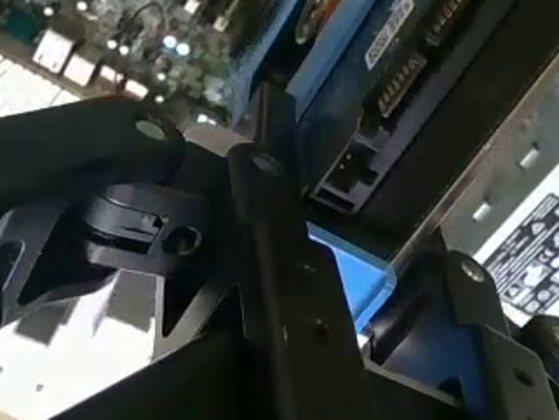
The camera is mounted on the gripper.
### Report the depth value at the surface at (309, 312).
Approximately 8.4 centimetres.

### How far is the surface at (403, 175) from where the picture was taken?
Approximately 12.4 centimetres.

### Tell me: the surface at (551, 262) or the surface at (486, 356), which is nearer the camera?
The surface at (486, 356).

